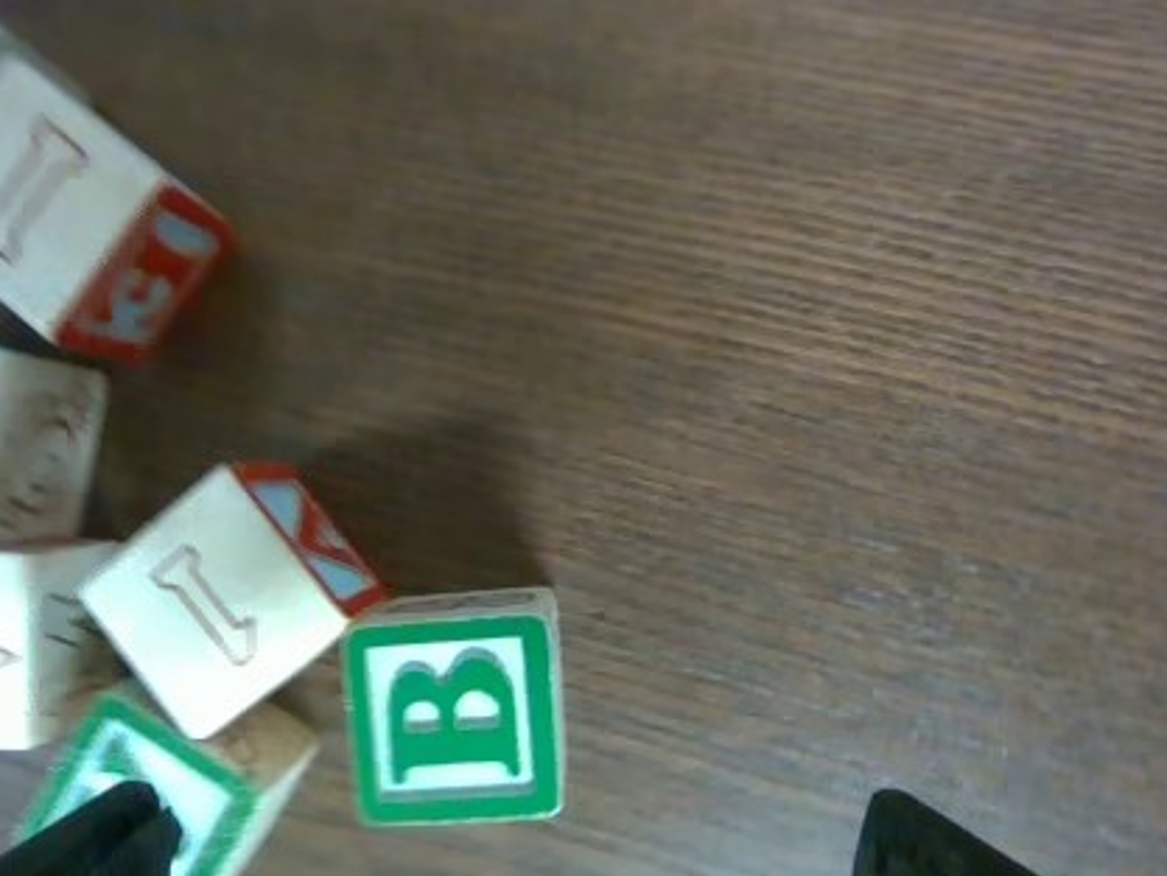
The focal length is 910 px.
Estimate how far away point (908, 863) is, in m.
0.08
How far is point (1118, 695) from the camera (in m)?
0.15
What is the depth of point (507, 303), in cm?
16.0
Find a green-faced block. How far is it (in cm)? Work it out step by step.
Location: (449, 656)
Edges: (351, 717), (561, 701)
Apparent size = √((561 - 351)² + (717 - 701)²) = 211 px
Physical size ≈ 3.0 cm
Depth = focal length · physical size / apparent size = 910 · 3.0 / 211 = 12.9 cm
